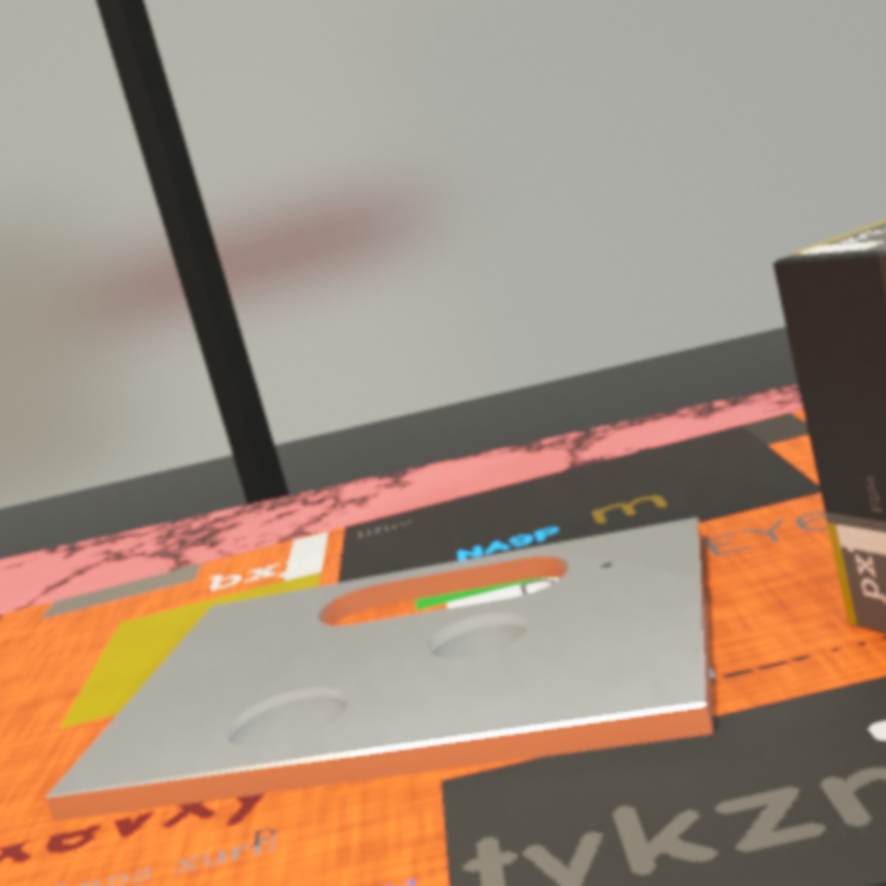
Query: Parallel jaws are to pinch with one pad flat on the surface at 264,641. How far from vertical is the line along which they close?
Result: Around 0°.
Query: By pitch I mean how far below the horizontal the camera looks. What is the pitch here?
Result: Around 13°.
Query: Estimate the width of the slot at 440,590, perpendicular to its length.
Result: Around 38 millimetres.
